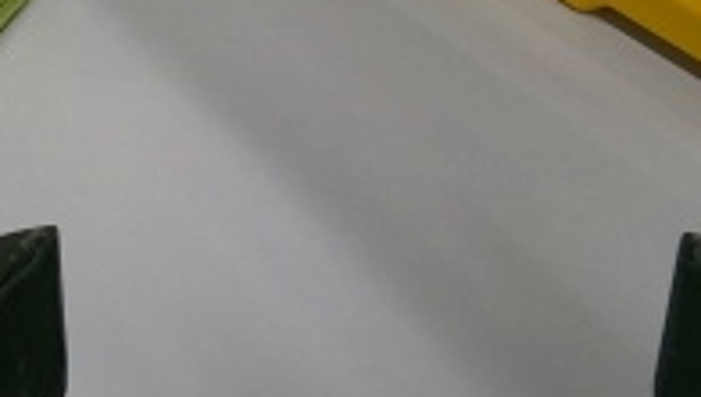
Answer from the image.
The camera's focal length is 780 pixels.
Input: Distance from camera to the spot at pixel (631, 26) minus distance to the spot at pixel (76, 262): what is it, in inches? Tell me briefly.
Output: 2.0 inches behind.
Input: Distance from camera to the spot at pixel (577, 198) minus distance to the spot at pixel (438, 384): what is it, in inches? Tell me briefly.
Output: 1.2 inches behind.
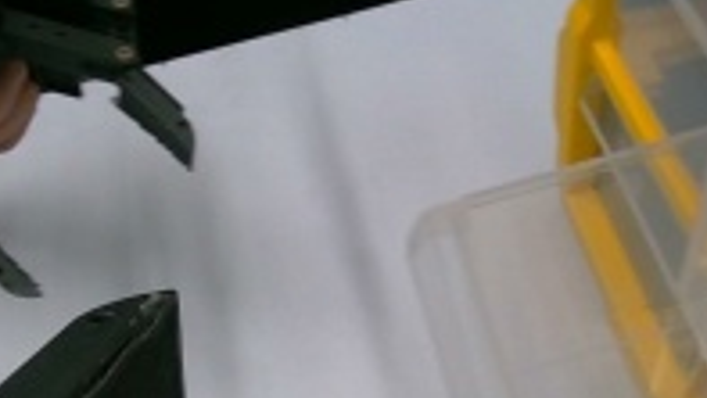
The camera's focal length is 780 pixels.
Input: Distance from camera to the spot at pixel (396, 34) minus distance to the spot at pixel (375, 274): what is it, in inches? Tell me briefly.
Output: 4.4 inches behind.
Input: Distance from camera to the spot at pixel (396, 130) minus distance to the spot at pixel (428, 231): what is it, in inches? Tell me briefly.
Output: 11.3 inches behind.
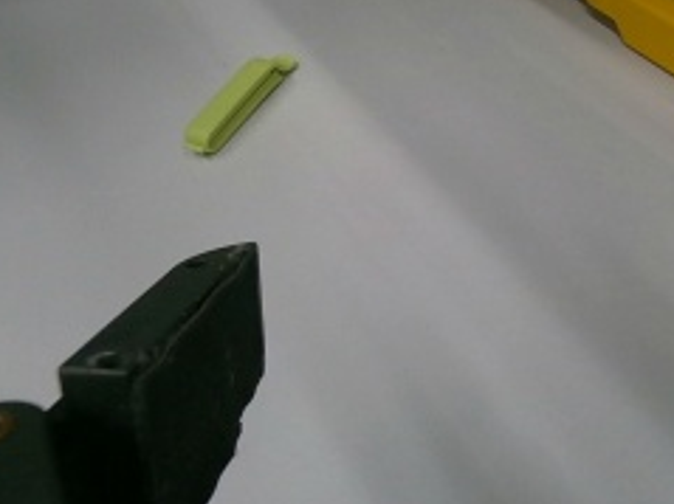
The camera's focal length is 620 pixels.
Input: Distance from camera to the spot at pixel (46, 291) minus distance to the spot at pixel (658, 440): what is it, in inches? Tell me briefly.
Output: 3.3 inches behind.
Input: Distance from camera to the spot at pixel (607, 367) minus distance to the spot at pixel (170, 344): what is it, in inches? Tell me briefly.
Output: 4.3 inches behind.
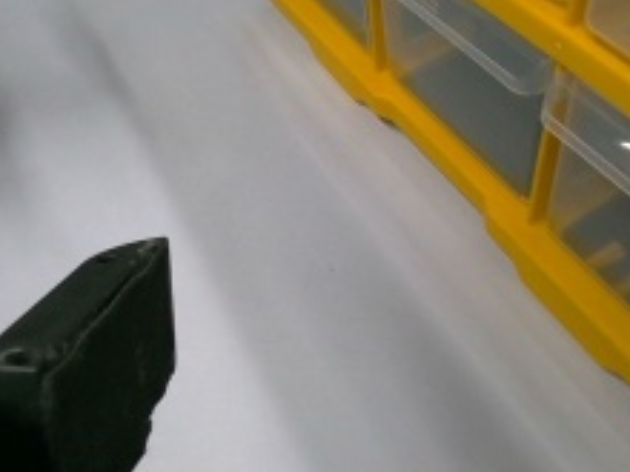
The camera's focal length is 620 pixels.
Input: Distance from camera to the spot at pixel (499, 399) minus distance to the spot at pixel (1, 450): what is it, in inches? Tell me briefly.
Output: 6.7 inches behind.
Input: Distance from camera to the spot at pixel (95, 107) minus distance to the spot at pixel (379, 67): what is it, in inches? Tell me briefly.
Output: 2.4 inches behind.
